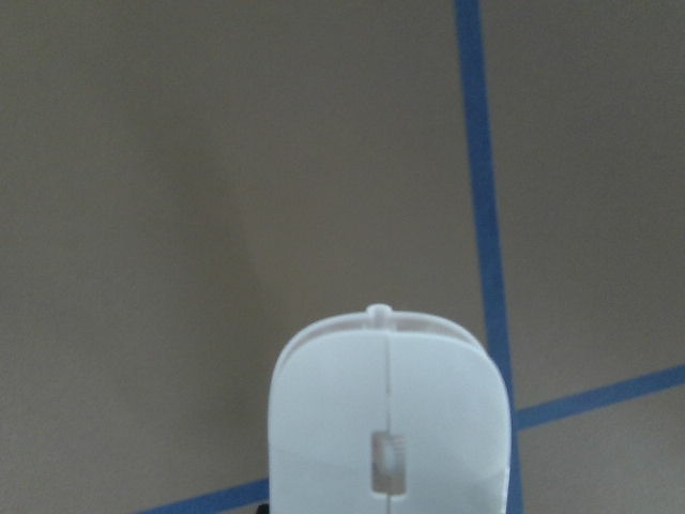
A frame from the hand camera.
Point <404, 16>: less than 90 mm from camera?
A) No B) Yes
Answer: A
Please estimate how far point <194, 97> lies from point <157, 497>.
A) 167 mm B) 89 mm
Answer: A
Please tell me the depth of point <365, 130> as seen from the camera.
A) 199 mm B) 294 mm
Answer: A
please estimate depth for point <157, 497>
A) 214 mm B) 409 mm
Answer: A
Roughly how much farther back than point <194, 97> is point <668, 320>?
A) 24 mm B) 71 mm C) 34 mm D) 49 mm
Answer: D
I'd like the distance from the camera to point <257, 189>.
A) 118 mm B) 194 mm
Answer: B
Using depth, how far is point <365, 130> from point <141, 498>?
A) 63 mm B) 37 mm C) 182 mm D) 107 mm
Answer: C
Given 500 mm, is point <141, 498> nearer the camera than that?
A) No B) Yes
Answer: B
